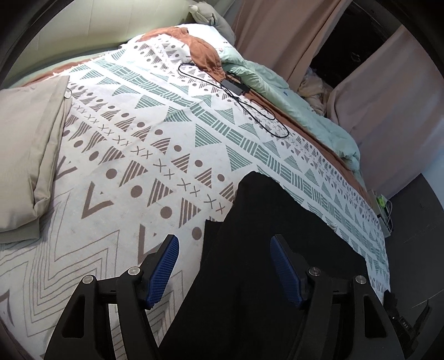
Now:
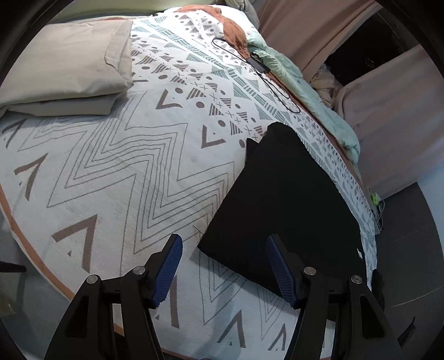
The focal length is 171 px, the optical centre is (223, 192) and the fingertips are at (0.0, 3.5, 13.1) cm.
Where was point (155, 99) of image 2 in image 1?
[80, 204]
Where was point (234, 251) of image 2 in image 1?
out of view
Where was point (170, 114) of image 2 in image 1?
[98, 222]
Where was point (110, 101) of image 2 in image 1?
[35, 224]
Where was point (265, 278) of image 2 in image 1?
out of view
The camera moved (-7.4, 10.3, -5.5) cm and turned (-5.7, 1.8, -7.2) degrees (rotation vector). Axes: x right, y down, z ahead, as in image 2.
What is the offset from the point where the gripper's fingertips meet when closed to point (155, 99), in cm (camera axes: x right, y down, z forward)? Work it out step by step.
In image 1: (80, 204)
Lens distortion: too large to triangulate
Depth ≈ 19.4 cm
Right of the camera ≈ -9.2 cm
Down from the camera ≈ -12.7 cm
Offset = (right, down, depth) - fingertips = (-9.2, -12.7, 19.4) - (0.0, 3.5, 13.1) = (-9.2, -16.2, 6.3) cm
Between the fingers? no
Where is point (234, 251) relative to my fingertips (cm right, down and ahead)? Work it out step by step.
In image 1: out of view, so can't triangulate
Depth ≈ 15.4 cm
Right of the camera ≈ 1.0 cm
Down from the camera ≈ 5.5 cm
Offset = (right, down, depth) - fingertips = (1.0, 5.5, 15.4) - (0.0, 3.5, 13.1) = (1.0, 2.0, 2.3) cm
Between the fingers? no
